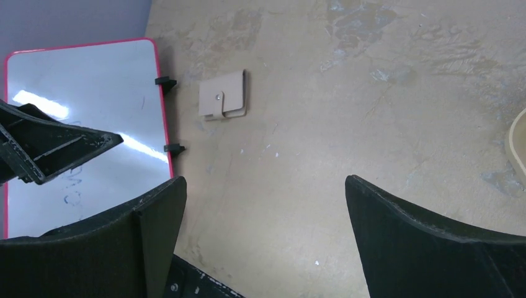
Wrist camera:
Query: Measure the sideways offset of the shallow tan tray at (513,139) from the jaws. Use a full sentence.
Result: Measured left/right from the fingertips, the shallow tan tray at (513,139) sits 22.6 cm right.
Query: The shallow tan tray at (513,139): still ahead of the fingertips after they advance 10 cm in the direction they face? Return a boolean.
Result: False
